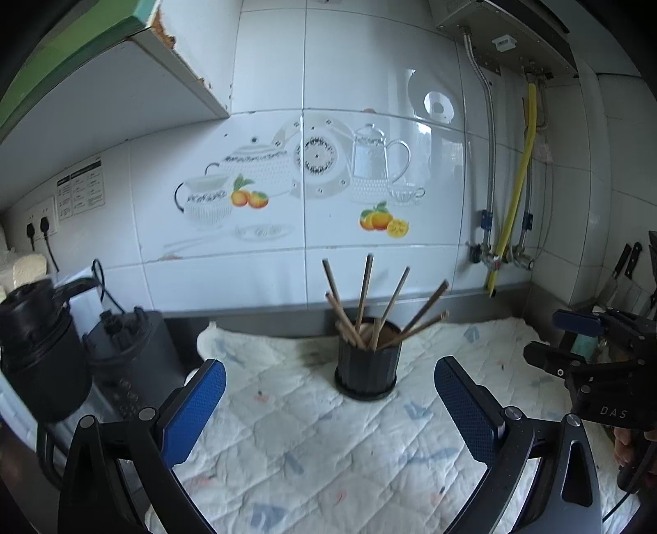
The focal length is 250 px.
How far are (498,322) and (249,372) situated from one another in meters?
0.608

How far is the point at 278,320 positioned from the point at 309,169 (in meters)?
0.280

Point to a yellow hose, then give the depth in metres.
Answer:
(515, 197), 0.420 metres

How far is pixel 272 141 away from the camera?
36.7cm

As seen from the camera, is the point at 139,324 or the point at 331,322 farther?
the point at 331,322

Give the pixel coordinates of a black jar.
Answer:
(36,345)

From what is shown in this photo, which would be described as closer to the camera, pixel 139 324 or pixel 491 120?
pixel 139 324

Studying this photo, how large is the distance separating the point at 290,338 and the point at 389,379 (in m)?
0.206

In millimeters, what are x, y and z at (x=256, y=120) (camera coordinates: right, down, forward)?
(-122, -277, 347)

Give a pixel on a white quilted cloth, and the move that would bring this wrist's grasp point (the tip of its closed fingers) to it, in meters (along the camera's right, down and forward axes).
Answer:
(311,448), offset (-0.024, 0.202, 0.180)

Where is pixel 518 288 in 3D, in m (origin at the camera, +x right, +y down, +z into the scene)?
(0.525, 0.008, 0.556)

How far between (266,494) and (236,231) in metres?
0.416

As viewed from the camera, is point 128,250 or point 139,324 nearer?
point 139,324

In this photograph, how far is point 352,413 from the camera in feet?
1.234

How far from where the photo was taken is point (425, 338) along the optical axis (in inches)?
20.28

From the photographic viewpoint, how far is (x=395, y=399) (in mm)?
398

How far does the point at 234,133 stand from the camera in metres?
0.348

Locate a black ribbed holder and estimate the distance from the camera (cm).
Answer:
[368,361], 37.1 cm

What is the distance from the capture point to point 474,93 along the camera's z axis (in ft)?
1.199

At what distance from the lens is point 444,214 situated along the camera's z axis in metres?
0.468

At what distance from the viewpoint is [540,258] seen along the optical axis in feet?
1.791
